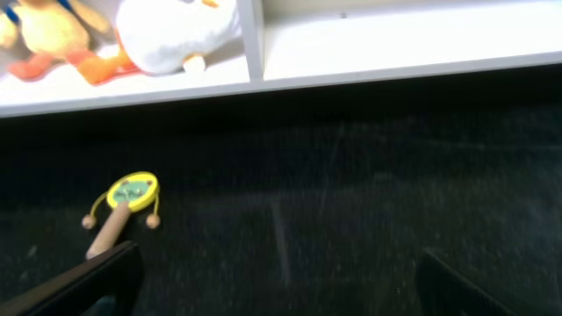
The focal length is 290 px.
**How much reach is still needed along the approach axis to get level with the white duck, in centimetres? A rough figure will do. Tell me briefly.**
Roughly 22 centimetres ahead of the tips.

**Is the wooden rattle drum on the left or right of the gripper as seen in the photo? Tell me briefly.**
Easy: left.

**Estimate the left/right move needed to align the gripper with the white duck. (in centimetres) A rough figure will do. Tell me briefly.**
Looks like 11 centimetres left.

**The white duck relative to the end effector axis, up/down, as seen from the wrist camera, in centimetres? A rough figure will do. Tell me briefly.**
Estimate: 5 centimetres up.

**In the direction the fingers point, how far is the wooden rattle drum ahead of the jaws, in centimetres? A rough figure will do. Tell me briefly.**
Approx. 16 centimetres.

